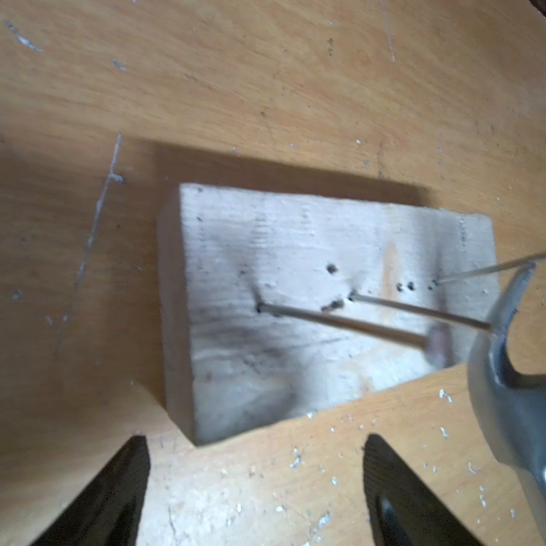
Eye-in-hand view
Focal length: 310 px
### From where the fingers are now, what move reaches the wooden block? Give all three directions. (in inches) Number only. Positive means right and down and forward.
0.1, -0.6, 0.6

